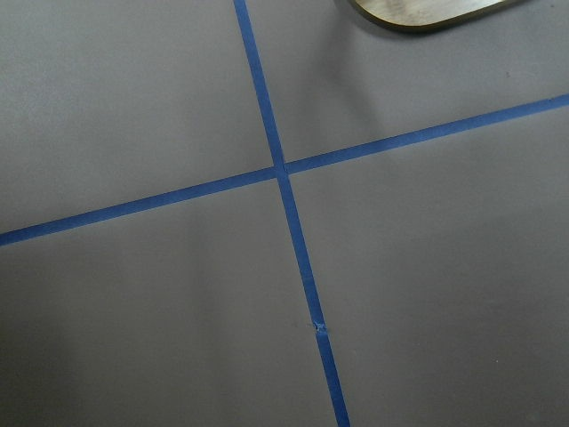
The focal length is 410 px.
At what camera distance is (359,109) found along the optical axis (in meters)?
0.348

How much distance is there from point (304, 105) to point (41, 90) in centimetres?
22.6

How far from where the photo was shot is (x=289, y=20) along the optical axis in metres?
0.353

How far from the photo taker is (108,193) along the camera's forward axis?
348mm

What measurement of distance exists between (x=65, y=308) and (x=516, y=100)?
41.5cm

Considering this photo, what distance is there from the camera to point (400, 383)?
0.336m

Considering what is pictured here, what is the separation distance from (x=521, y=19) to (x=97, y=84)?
0.366 metres

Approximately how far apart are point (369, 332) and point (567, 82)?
0.268 meters

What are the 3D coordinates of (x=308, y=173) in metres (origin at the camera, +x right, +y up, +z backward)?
(0.020, 0.035, -0.346)

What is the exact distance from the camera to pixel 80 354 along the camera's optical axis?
0.342 meters

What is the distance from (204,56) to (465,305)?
302 millimetres

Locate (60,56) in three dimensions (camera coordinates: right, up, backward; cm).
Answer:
(-19.4, 13.7, -35.5)

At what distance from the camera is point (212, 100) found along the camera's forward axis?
35.1 centimetres

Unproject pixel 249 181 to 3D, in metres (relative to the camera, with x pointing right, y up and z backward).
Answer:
(-0.030, 0.029, -0.347)

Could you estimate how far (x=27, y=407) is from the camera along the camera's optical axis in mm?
340

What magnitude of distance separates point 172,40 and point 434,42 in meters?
0.223

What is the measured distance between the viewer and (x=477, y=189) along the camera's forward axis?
0.343 metres

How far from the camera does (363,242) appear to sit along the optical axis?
1.123 ft
